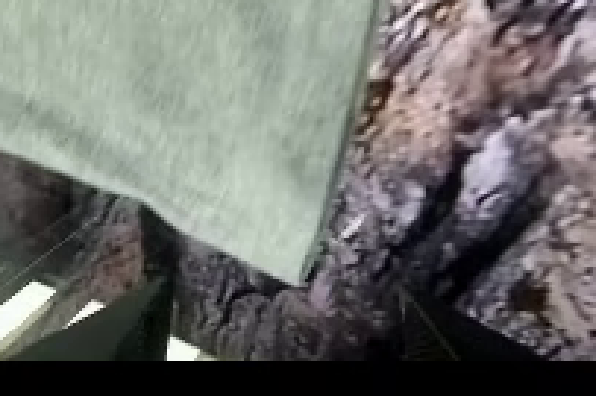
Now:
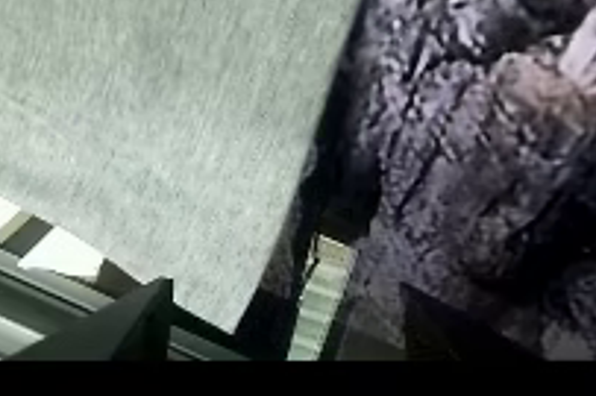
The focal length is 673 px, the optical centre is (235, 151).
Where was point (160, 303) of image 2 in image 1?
on the gripper
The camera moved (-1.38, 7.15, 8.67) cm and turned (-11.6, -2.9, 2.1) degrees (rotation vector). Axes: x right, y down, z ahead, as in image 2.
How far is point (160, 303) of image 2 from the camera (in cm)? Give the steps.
In image 1: it moves with the camera, so can't triangulate
Depth: about 15.1 cm
